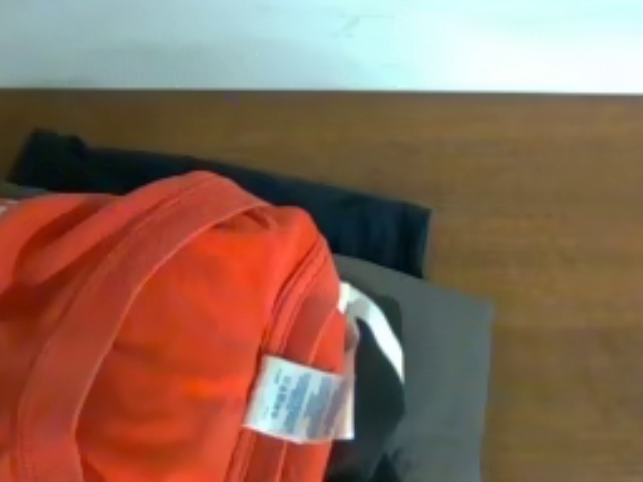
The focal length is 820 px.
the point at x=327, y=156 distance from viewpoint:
19.3 inches
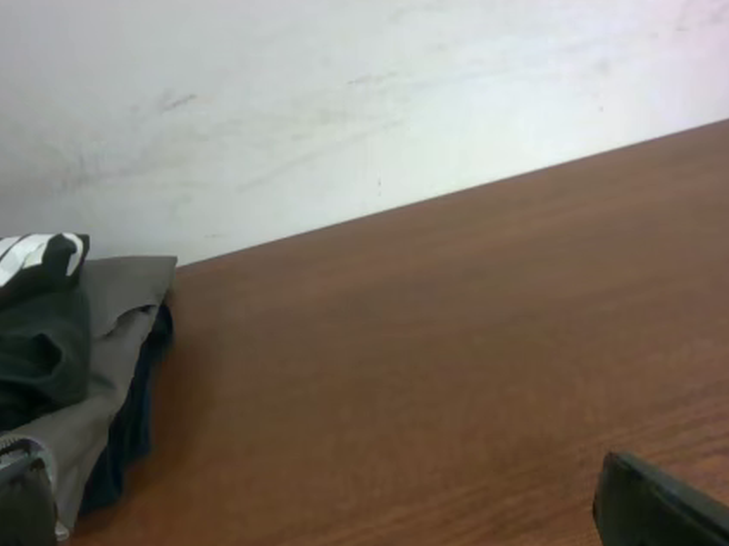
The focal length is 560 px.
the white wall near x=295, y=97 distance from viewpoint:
22.1 inches
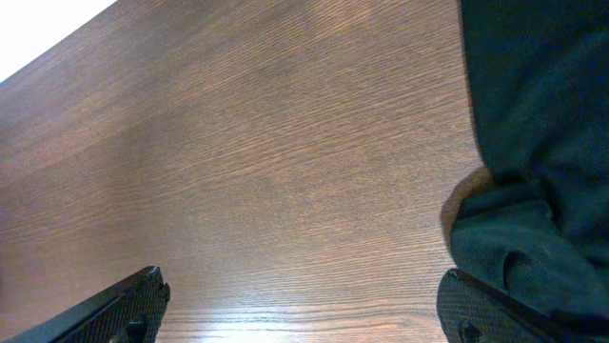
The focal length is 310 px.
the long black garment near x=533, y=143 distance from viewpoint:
8.9 inches
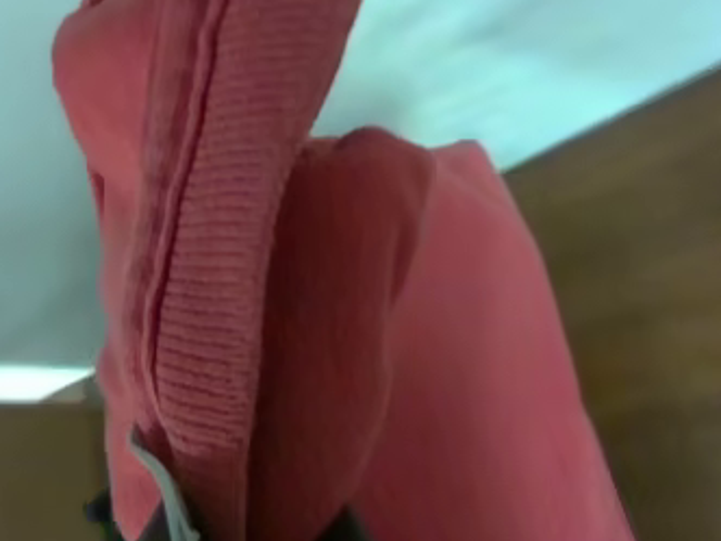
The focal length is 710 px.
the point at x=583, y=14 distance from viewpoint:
12.0 inches
